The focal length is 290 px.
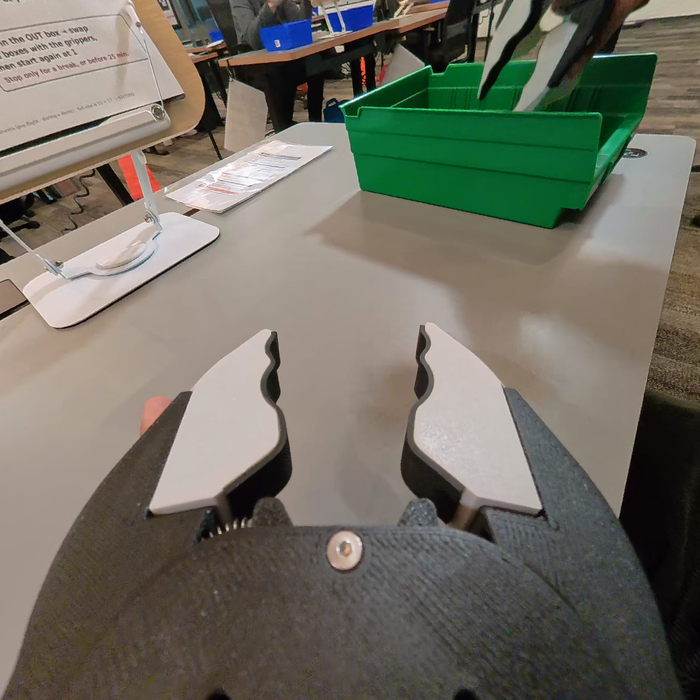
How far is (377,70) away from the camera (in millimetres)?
4046

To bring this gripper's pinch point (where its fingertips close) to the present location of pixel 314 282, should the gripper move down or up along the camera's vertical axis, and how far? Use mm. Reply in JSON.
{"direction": "up", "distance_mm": 63}

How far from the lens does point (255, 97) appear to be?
2.17 m

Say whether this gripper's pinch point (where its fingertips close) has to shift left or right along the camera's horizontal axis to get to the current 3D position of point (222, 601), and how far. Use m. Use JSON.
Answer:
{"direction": "left", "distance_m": 0.018}

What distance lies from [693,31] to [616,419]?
6.61m

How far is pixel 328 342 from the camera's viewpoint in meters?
0.26

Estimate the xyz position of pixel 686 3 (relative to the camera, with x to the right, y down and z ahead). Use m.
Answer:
(4.351, -4.478, 3.795)

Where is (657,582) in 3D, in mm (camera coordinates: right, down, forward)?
(189, 143, 181)

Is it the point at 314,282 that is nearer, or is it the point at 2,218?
the point at 314,282

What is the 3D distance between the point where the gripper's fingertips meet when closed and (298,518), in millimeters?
114

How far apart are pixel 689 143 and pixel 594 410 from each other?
0.48 meters

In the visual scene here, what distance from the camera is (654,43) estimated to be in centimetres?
347.1

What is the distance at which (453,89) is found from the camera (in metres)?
0.44

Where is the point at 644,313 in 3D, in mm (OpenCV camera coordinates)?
(228, -28, 228)

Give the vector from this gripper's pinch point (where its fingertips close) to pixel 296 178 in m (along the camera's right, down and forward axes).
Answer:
(-0.091, -0.287, 0.365)

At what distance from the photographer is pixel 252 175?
0.55 m

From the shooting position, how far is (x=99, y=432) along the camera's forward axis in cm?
22.7

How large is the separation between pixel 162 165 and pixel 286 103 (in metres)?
1.77

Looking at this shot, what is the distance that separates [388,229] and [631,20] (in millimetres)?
6927

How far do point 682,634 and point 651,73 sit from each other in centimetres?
50.9

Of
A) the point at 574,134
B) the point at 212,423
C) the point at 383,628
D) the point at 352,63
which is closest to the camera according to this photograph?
the point at 383,628

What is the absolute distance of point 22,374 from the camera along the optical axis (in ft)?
0.93

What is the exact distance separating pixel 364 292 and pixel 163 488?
9.80 inches

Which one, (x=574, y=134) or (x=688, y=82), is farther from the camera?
(x=688, y=82)

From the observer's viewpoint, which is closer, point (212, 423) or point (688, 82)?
point (212, 423)

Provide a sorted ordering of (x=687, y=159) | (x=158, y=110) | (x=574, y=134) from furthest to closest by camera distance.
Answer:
(x=687, y=159)
(x=158, y=110)
(x=574, y=134)

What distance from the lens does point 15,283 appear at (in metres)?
0.40
